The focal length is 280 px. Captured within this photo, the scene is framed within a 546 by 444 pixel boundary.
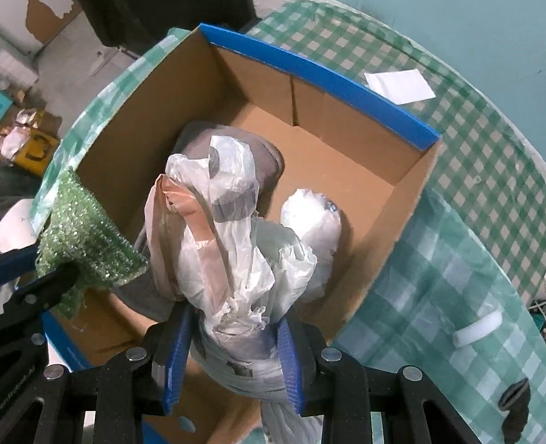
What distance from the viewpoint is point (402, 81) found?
0.659m

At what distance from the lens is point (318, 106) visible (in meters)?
0.231

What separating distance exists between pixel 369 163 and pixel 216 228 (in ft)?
0.677

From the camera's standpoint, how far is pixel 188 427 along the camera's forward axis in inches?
7.42

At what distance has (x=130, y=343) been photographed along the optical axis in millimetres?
246

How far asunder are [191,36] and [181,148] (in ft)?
0.378

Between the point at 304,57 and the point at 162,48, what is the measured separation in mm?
280

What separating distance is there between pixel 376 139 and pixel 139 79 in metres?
0.327

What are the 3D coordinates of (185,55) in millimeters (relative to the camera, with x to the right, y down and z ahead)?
(-75, -155, 214)

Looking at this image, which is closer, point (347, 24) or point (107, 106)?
point (107, 106)

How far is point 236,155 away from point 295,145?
19.9cm

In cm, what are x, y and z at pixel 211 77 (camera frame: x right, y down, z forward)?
(-6.1, -15.5, 26.4)

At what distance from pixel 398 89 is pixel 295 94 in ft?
1.947

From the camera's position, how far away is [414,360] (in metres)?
0.234

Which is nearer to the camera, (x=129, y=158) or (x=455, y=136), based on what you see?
(x=129, y=158)

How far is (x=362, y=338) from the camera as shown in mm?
244

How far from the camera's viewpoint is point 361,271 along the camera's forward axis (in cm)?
18.9

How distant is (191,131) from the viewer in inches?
10.78

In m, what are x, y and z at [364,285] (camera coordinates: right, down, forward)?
(0.055, 0.037, 0.157)

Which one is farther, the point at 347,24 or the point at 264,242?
the point at 347,24

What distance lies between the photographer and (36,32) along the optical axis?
4.374 feet

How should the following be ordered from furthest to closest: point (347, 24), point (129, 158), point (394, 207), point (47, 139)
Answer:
point (47, 139), point (347, 24), point (129, 158), point (394, 207)

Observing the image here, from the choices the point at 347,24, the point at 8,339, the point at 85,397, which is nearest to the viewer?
the point at 85,397
